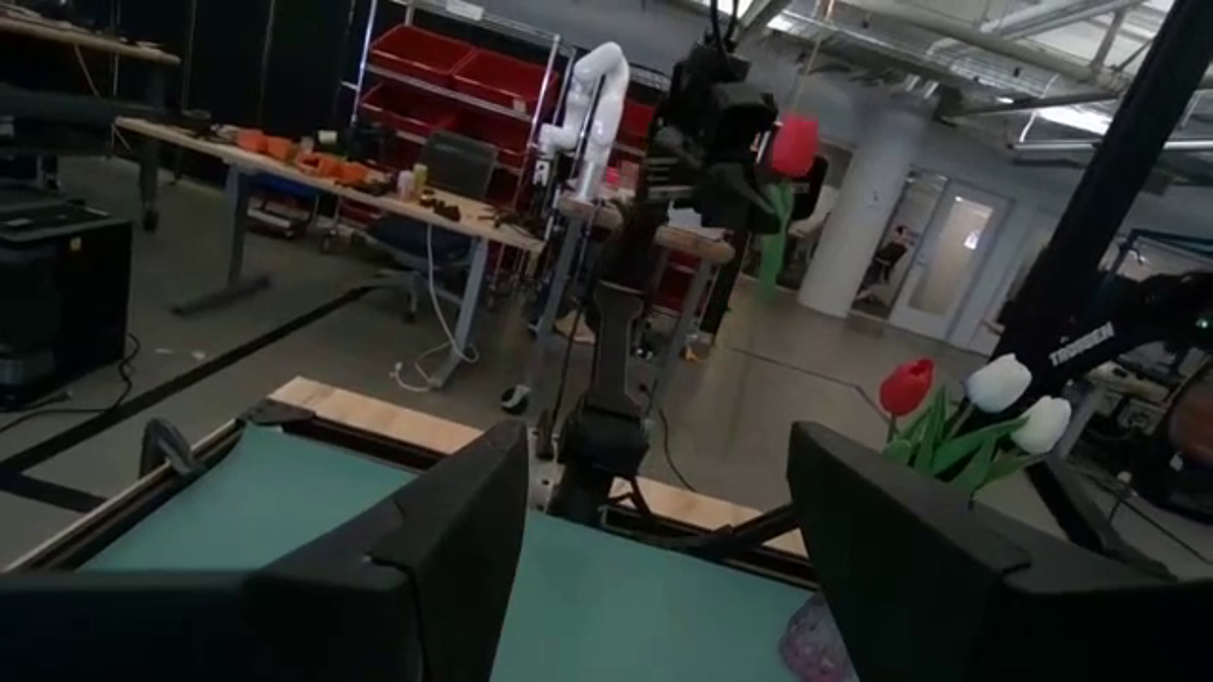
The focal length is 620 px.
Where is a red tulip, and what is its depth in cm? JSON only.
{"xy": [906, 385], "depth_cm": 46.0}
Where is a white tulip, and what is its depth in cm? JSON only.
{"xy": [995, 385], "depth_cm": 47.9}
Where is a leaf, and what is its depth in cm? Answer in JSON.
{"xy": [961, 446], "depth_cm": 49.6}
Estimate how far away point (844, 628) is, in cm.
8.8
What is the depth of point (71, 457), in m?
1.798
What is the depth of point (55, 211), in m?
2.036
